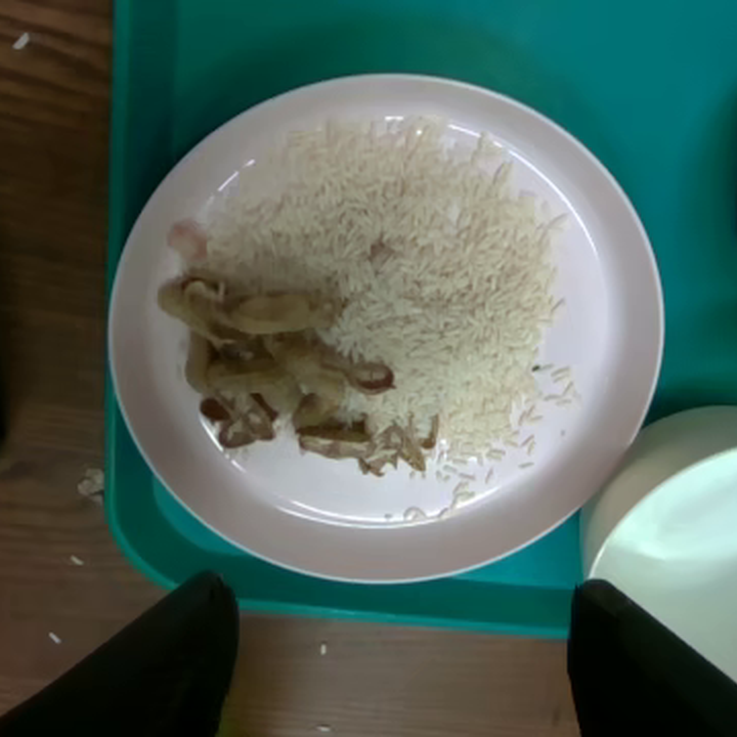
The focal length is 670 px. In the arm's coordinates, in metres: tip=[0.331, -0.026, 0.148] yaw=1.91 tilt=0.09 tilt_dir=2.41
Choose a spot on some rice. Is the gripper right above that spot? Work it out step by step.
Rice: pixel (373, 218)
Where the gripper would land: (371, 310)
Gap right in the image ≈ 0.000 m
Gap up in the image ≈ 0.028 m
Image right, in the arm's axes = (cos(yaw), sin(yaw)) = (cos(1.91), sin(1.91)) = (-0.333, 0.943)
Image up, in the arm's axes = (-sin(yaw), cos(yaw)) = (-0.943, -0.333)
Move = gap right × image right + gap up × image up = 0.000 × (-0.333, 0.943) + 0.028 × (-0.943, -0.333) = (-0.026, -0.009) m
New position = tip + move = (0.331, -0.026) + (-0.026, -0.009) = (0.305, -0.035) m
Length of the move = √((-0.026)² + (-0.009)²) = 0.028 m
Lined up (within 0.02 m)? 0.028 ≥ 0.02, so no
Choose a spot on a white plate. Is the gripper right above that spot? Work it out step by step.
White plate: pixel (318, 518)
Where the gripper would land: (371, 310)
Gap right in the image ≈ -0.023 m
Gap up in the image ≈ -0.092 m
Image right, in the arm's axes = (cos(yaw), sin(yaw)) = (cos(1.91), sin(1.91)) = (-0.333, 0.943)
Image up, in the arm's axes = (-sin(yaw), cos(yaw)) = (-0.943, -0.333)
Move = gap right × image right + gap up × image up = -0.023 × (-0.333, 0.943) + (-0.092) × (-0.943, -0.333) = (0.094, 0.009) m
New position = tip + move = (0.331, -0.026) + (0.094, 0.009) = (0.425, -0.017) m
Length of the move = √(0.094² + 0.009²) = 0.094 m
Lined up (within 0.02 m)? 0.094 ≥ 0.02, so no
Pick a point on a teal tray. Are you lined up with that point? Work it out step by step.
Teal tray: pixel (664, 78)
Where the gripper would land: (371, 310)
Gap right in the image ≈ 0.094 m
Gap up in the image ≈ 0.071 m
Image right, in the arm's axes = (cos(yaw), sin(yaw)) = (cos(1.91), sin(1.91)) = (-0.333, 0.943)
Image up, in the arm's axes = (-sin(yaw), cos(yaw)) = (-0.943, -0.333)
Move = gap right × image right + gap up × image up = 0.094 × (-0.333, 0.943) + 0.071 × (-0.943, -0.333) = (-0.098, 0.065) m
New position = tip + move = (0.331, -0.026) + (-0.098, 0.065) = (0.233, 0.039) m
Length of the move = √((-0.098)² + 0.065²) = 0.118 m
Lined up (within 0.02 m)? 0.118 ≥ 0.02, so no
